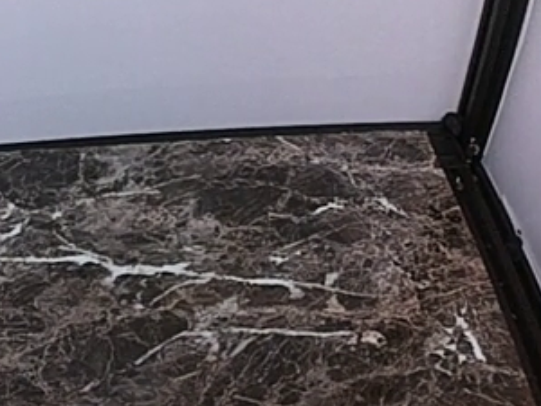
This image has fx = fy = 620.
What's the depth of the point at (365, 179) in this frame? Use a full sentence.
Measured from the camera, the point at (365, 179) is 52.4 centimeters away.
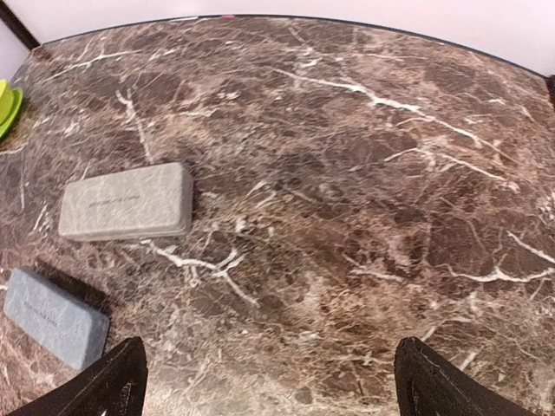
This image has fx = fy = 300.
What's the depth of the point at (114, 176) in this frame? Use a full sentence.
Measured from the camera, the point at (114, 176) is 28.6 centimeters away.
